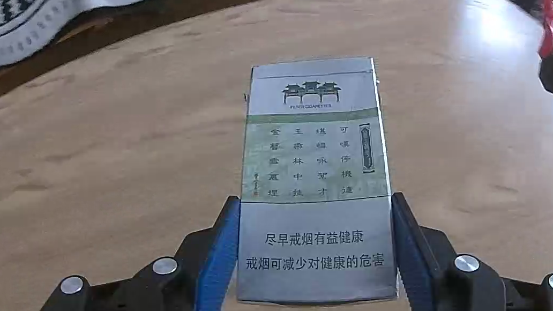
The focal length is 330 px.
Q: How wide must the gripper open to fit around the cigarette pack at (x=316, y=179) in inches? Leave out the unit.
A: 2.3
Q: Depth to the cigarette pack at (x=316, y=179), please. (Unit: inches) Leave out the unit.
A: 5.0
